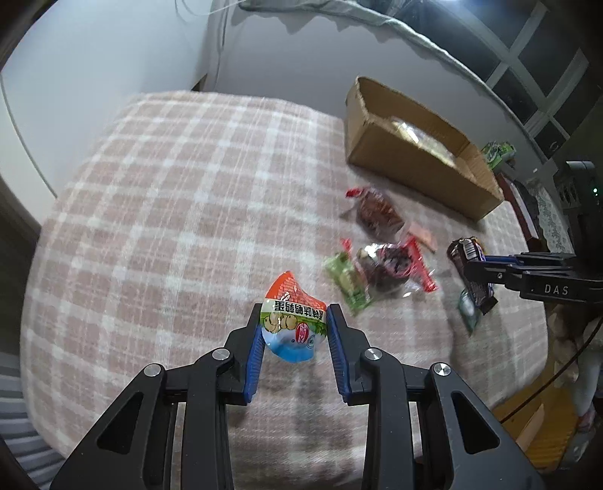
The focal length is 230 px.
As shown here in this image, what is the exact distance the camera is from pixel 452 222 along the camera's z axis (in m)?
0.270

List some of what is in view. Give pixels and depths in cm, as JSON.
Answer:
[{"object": "pink checked cloth", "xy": [170, 207], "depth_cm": 17.4}, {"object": "small jelly cup", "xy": [294, 320], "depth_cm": 10.7}]

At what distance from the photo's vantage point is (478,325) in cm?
20.5

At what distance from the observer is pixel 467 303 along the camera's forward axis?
0.207 m

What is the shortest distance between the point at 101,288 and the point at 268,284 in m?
0.135

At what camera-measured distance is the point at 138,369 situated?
11.6cm

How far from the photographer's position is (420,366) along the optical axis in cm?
16.7

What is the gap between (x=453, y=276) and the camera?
8.93 inches

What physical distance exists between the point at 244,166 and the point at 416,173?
0.651 feet

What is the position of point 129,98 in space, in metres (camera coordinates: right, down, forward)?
(-0.252, -0.229, 0.223)

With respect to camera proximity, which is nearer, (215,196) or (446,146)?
(215,196)

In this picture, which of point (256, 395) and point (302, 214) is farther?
point (302, 214)

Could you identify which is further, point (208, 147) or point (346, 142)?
point (346, 142)

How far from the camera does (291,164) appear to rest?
22.9 centimetres

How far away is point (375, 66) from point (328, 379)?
77.9 cm

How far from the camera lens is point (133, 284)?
140 mm

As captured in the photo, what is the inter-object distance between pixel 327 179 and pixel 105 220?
22.2 centimetres

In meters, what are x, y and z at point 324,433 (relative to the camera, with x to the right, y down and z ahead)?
(0.019, 0.130, 0.126)
